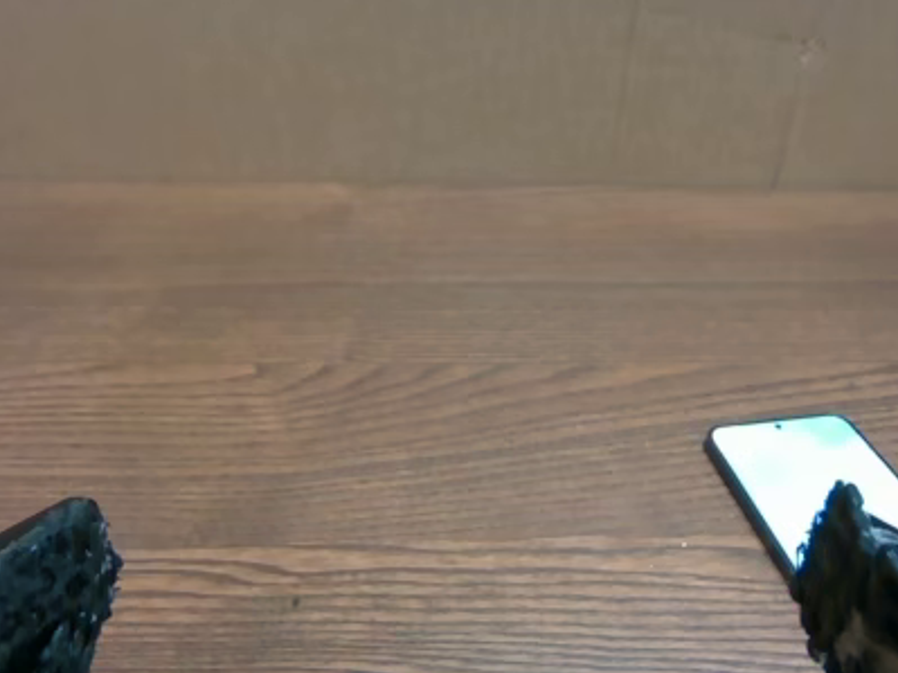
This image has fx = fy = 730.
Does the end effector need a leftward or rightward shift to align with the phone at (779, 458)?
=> right
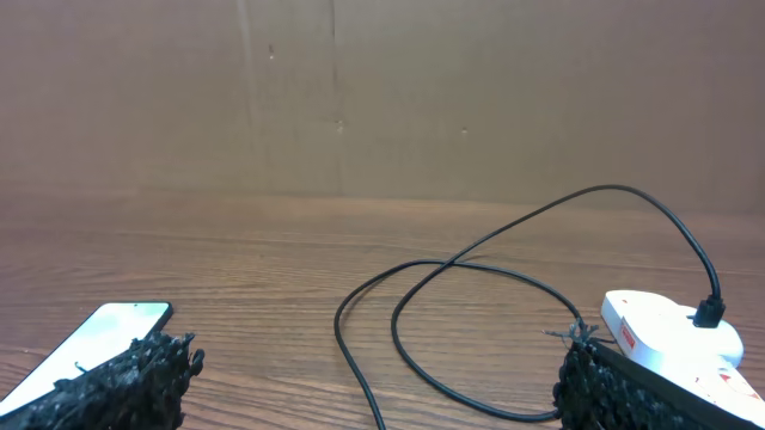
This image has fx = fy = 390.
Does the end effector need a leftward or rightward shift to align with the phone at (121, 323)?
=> left
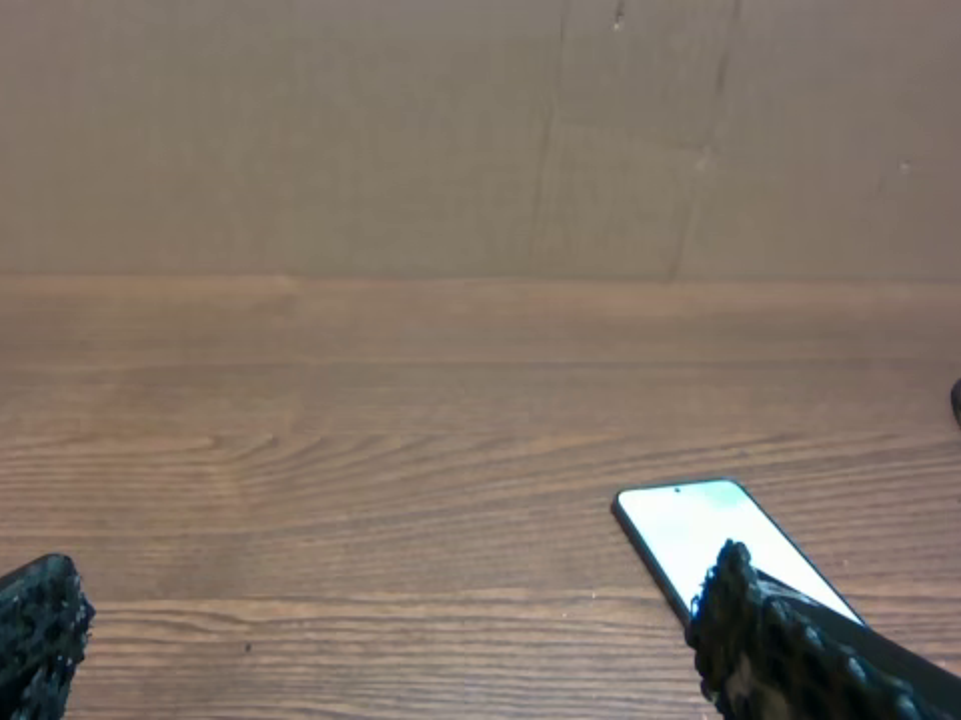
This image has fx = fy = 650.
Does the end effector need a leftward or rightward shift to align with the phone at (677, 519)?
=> right
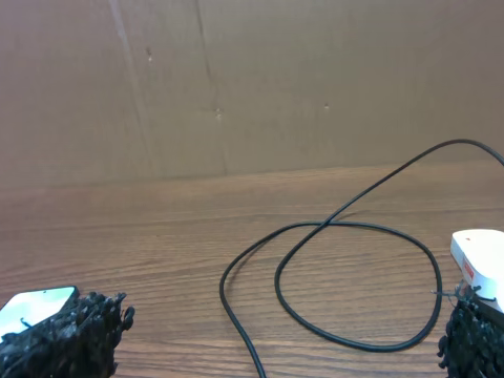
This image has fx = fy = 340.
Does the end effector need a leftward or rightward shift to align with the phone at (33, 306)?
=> left
